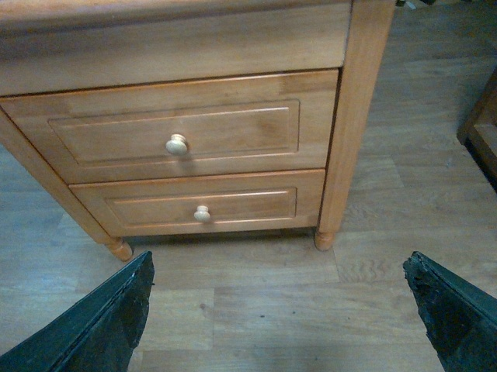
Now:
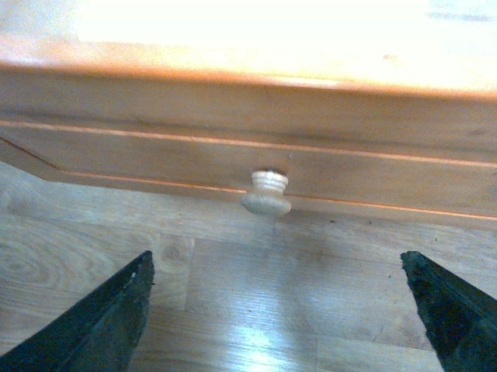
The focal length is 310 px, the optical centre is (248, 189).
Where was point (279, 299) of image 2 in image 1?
out of view
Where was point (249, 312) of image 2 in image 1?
out of view
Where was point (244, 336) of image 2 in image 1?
out of view
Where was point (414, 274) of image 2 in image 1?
on the gripper
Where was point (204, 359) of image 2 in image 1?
out of view
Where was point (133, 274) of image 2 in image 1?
on the gripper
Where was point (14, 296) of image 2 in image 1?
out of view
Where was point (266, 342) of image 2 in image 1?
out of view
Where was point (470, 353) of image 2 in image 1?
on the gripper
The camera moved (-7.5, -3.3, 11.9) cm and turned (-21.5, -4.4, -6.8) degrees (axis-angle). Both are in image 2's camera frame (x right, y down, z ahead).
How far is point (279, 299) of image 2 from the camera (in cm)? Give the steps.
Match in image 1: out of view, so can't triangulate
Depth ≈ 44.1 cm
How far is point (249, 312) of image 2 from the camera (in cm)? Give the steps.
Match in image 1: out of view, so can't triangulate
Depth ≈ 43.8 cm
